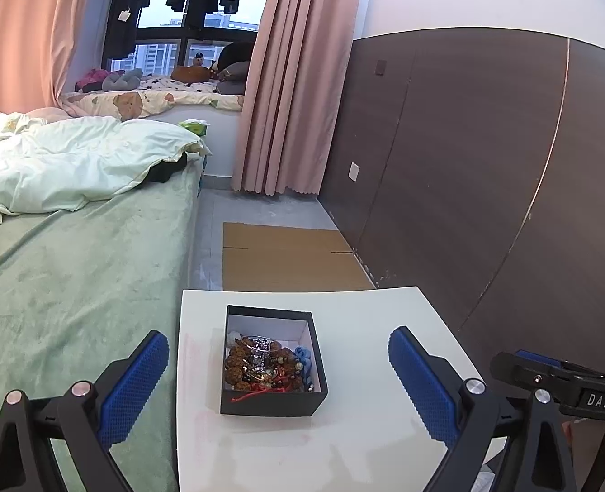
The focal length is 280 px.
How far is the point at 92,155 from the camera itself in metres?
0.582

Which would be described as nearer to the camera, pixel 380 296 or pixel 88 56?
pixel 380 296

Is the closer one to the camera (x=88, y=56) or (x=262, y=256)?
(x=262, y=256)

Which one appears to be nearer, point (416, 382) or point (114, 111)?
point (416, 382)

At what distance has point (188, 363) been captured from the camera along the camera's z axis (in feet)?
0.966

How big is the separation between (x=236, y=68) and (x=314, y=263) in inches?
52.75

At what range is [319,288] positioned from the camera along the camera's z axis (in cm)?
119.0

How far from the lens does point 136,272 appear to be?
15.68 inches

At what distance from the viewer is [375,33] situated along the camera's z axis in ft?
4.210

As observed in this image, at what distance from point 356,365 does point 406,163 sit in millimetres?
974

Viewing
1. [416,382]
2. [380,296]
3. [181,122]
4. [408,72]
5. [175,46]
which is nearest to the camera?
[416,382]

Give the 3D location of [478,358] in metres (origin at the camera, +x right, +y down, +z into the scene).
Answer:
(0.553, 0.340, 0.684)

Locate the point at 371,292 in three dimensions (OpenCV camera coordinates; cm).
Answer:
(12.8, 8.6, 50.0)

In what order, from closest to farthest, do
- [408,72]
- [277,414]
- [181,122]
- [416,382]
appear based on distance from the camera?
1. [416,382]
2. [277,414]
3. [408,72]
4. [181,122]

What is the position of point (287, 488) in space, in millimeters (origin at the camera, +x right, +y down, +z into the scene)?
(-8, 237, 195)

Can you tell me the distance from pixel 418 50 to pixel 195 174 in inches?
43.18

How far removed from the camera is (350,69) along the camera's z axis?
1.537 meters

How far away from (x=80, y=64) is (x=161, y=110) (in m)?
1.154

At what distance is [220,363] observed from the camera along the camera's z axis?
1.012 ft

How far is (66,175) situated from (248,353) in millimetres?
620

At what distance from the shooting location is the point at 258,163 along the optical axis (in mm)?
1683

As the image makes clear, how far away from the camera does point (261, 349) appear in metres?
0.306

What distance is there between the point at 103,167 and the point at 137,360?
0.724 meters
